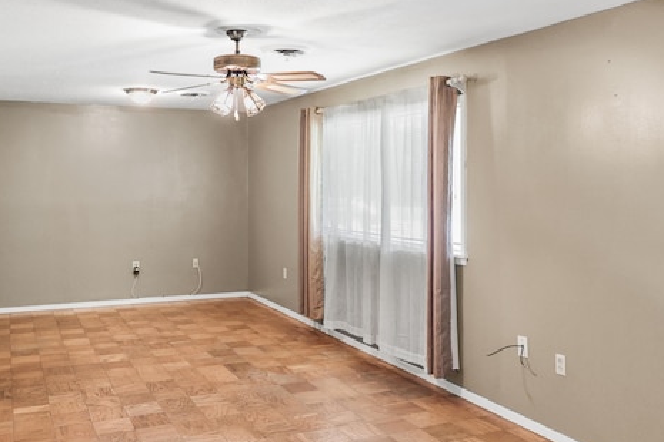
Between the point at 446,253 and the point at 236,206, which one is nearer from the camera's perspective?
the point at 446,253

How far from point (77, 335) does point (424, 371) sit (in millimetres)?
3220

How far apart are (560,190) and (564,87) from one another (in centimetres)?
57

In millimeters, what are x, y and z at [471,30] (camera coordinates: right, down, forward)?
(822, -1126, 3772)

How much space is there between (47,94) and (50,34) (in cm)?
280

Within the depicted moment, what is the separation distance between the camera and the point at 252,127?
25.2ft

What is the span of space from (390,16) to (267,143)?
3950 millimetres

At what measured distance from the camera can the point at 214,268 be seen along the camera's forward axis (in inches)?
304

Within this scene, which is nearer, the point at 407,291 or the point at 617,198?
the point at 617,198

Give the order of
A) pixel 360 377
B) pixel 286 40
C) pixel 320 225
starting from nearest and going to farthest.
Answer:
pixel 286 40 < pixel 360 377 < pixel 320 225

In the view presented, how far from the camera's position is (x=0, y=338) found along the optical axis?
5620mm

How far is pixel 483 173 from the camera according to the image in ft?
13.6

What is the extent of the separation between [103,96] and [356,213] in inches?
116

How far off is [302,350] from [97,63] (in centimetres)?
286

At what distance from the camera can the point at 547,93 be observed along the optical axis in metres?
3.67

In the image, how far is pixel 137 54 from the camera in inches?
168

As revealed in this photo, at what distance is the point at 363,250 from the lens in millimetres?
5353

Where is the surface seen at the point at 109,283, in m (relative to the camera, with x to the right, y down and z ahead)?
(-2.56, 0.72, 7.16)

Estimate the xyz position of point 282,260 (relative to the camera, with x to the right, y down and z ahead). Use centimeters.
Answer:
(-56, 43, 700)

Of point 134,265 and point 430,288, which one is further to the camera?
point 134,265

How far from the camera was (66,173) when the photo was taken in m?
6.92

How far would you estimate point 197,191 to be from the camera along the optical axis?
7602mm

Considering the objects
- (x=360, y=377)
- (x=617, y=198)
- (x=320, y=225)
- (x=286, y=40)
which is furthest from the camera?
(x=320, y=225)
